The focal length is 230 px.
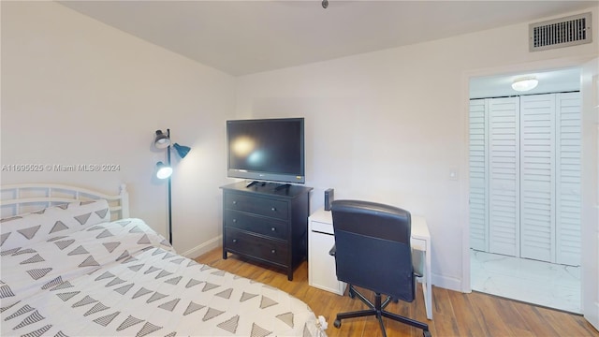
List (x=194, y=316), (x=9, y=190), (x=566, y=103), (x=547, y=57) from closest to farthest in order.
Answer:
(x=194, y=316), (x=9, y=190), (x=547, y=57), (x=566, y=103)

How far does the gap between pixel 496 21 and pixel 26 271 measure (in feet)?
12.0

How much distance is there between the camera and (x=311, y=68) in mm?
2854

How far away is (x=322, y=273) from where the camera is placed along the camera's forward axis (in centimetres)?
231

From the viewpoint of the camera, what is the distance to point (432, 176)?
2.33 m

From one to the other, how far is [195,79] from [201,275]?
237 cm

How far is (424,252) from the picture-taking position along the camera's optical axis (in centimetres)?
191

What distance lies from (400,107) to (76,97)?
9.52 feet

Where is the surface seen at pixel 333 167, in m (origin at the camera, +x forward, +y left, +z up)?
(2.79, -0.41, 0.02)

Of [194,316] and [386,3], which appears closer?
[194,316]

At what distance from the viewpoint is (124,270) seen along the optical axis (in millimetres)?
1442

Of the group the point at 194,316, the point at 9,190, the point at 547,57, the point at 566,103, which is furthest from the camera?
the point at 566,103

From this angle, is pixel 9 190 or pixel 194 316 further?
pixel 9 190

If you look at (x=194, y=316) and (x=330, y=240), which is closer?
(x=194, y=316)

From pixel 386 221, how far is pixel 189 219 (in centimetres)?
240

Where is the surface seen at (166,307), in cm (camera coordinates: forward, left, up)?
(112, 64, -67)

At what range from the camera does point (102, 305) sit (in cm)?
113

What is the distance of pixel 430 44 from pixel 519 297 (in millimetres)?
2533

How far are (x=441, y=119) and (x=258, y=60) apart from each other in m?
2.11

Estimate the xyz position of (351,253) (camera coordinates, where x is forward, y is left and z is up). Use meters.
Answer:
(1.65, -0.37, -0.60)

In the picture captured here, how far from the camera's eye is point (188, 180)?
2857 mm

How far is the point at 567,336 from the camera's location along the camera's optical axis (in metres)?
1.69

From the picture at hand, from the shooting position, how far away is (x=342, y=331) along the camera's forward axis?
1772mm
